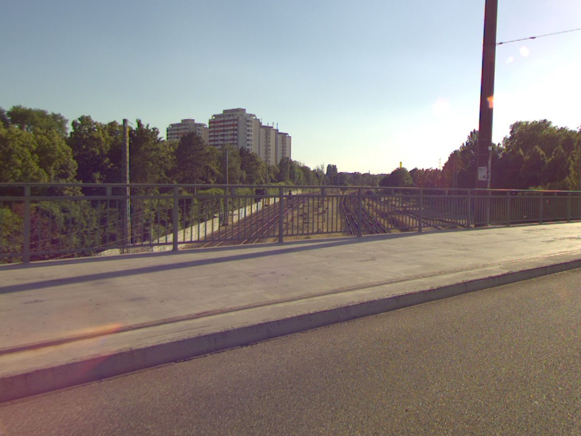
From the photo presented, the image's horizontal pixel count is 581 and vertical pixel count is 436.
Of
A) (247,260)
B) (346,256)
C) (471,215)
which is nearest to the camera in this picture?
(247,260)

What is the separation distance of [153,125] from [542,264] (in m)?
56.9

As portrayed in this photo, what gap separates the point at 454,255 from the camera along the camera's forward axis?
8981 mm

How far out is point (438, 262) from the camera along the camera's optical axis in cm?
831

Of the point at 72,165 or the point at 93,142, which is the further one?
the point at 93,142

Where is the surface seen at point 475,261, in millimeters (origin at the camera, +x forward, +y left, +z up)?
(8378, -3159, -707)

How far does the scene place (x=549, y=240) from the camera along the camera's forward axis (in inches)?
460

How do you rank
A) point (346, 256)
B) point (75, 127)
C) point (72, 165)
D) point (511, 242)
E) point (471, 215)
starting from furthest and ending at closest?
point (75, 127), point (72, 165), point (471, 215), point (511, 242), point (346, 256)

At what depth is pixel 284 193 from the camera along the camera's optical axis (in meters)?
10.8

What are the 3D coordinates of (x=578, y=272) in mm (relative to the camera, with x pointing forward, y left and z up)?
(8585, -5096, -925)

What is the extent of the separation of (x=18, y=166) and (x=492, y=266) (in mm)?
58417

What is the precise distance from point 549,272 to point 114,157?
5840cm

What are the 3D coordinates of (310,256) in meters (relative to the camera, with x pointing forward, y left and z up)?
(8.55, -0.35, -0.63)

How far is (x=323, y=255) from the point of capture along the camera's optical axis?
883cm

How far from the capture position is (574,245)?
11.1 m

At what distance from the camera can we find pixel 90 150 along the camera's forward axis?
7292 cm

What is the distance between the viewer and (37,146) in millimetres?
64002

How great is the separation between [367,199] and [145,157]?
168 ft

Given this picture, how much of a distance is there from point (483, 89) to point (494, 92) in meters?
0.35

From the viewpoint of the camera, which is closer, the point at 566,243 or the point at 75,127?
the point at 566,243

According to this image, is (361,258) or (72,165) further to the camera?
(72,165)

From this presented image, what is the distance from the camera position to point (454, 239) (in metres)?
11.6

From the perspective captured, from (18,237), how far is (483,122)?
118ft
